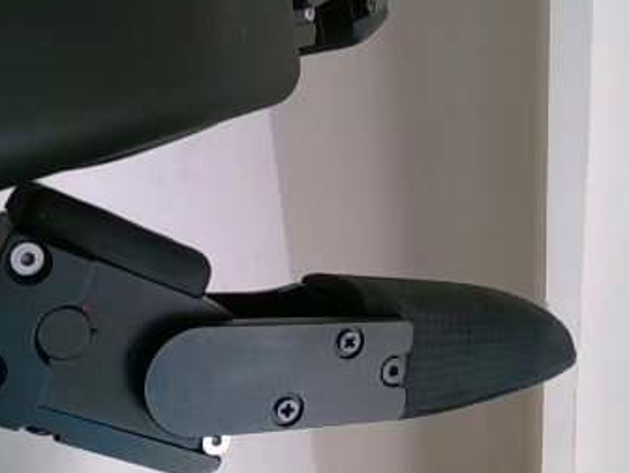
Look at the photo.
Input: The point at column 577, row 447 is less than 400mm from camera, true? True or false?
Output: False
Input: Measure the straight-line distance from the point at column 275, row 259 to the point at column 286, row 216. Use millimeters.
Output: Around 39mm
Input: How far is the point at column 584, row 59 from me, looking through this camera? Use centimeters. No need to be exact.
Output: Around 45cm
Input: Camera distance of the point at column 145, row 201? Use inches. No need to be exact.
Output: Around 13in
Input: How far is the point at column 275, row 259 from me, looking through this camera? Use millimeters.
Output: Around 498mm
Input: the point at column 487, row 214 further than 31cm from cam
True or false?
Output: True
